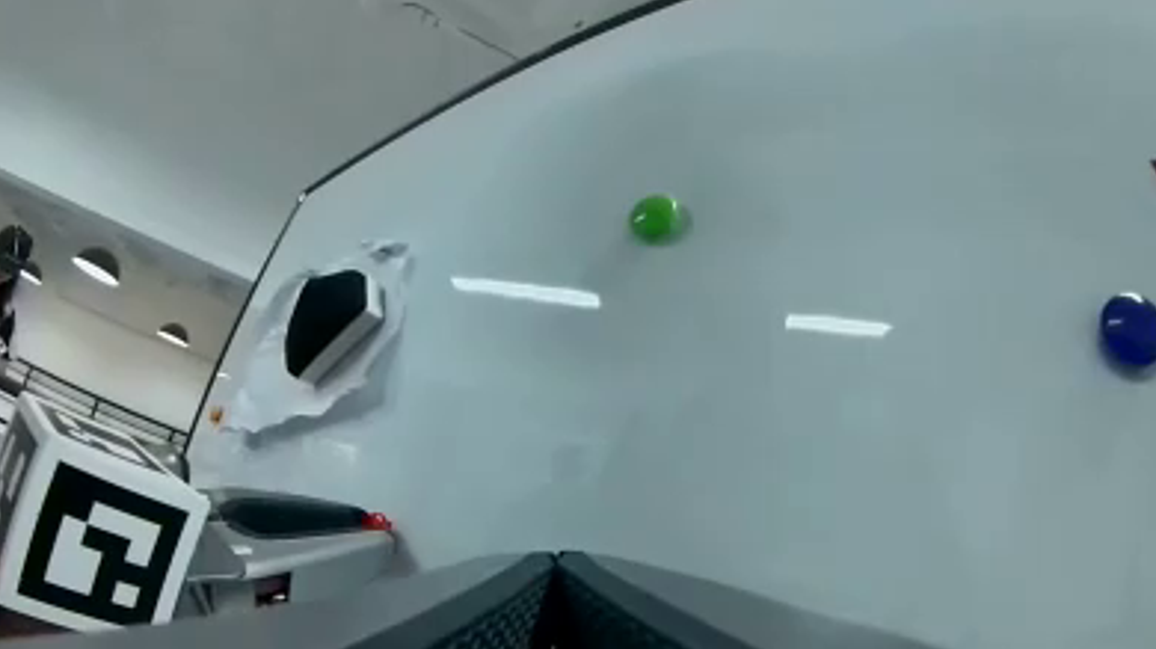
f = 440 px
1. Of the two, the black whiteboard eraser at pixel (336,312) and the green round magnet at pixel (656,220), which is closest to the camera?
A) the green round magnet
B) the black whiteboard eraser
A)
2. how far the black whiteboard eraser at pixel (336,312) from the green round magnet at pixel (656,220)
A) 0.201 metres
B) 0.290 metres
B)
